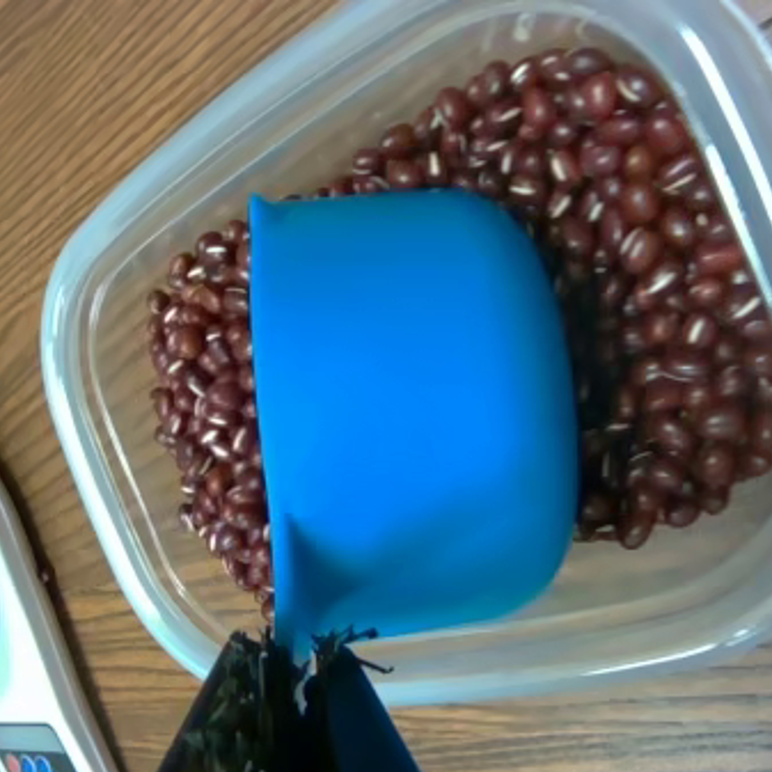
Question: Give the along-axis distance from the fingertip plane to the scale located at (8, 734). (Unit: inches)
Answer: 7.2in

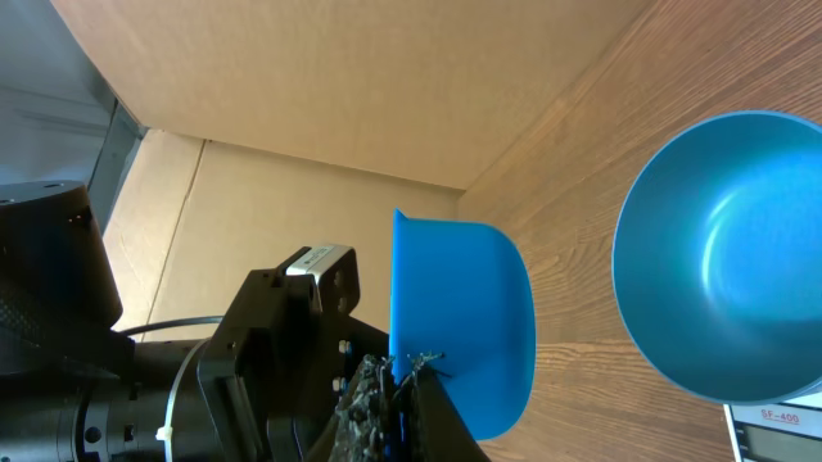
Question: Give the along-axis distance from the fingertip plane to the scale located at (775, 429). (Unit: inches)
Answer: 4.8in

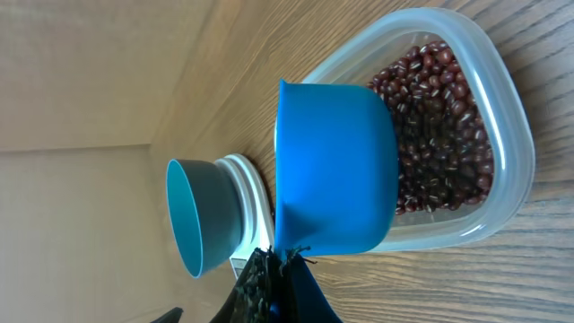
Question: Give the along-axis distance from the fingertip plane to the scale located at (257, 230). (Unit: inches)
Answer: 9.8in

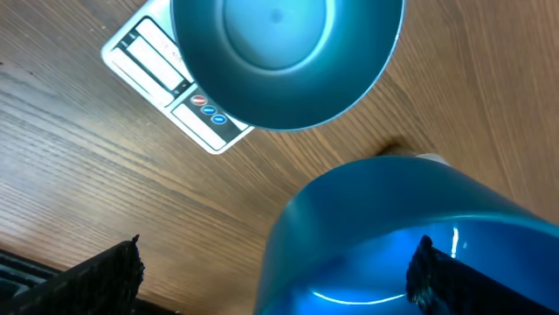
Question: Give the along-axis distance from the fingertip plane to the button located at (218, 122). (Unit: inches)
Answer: 8.7in

